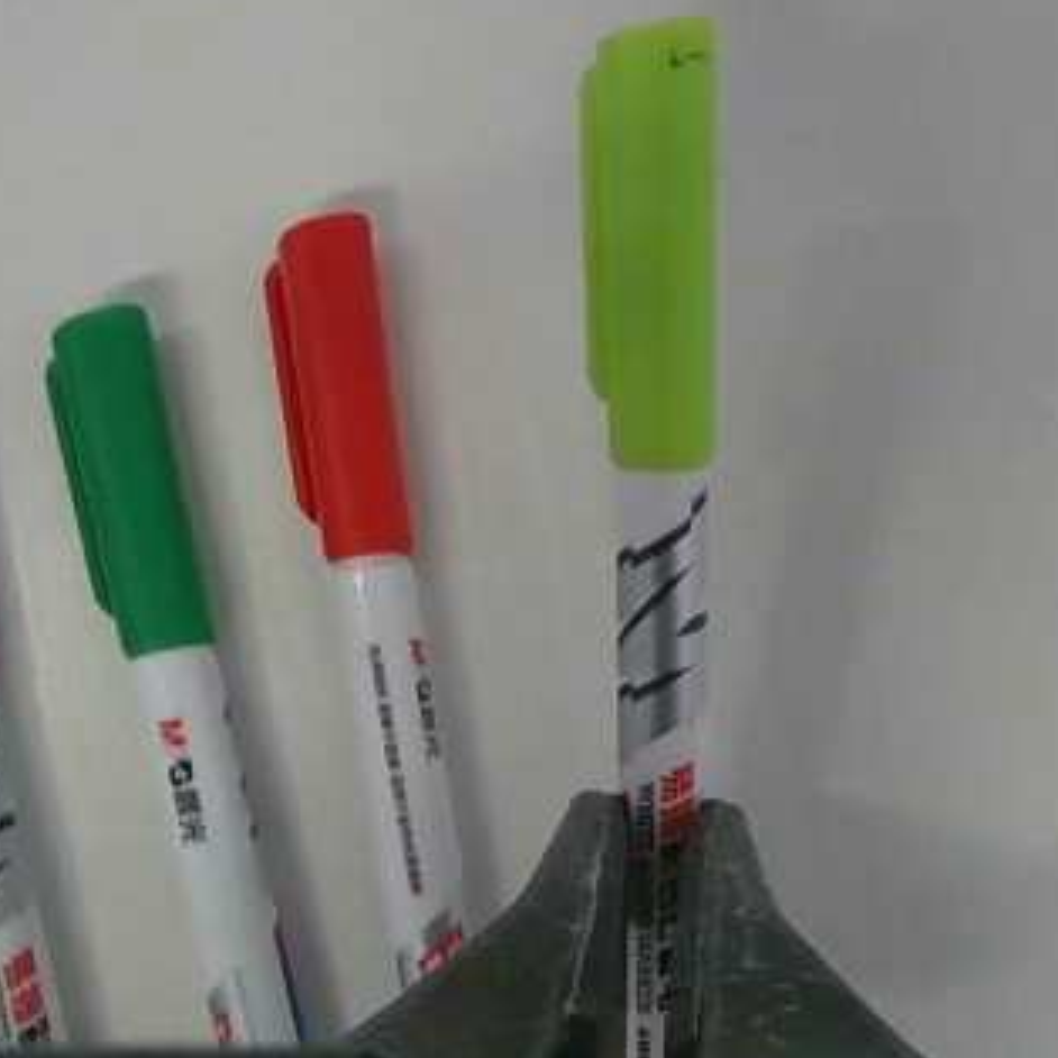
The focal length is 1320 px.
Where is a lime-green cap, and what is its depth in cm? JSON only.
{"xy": [651, 82], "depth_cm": 11.3}
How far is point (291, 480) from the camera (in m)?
0.166
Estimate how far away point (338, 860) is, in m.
0.166
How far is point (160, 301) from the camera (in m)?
0.165
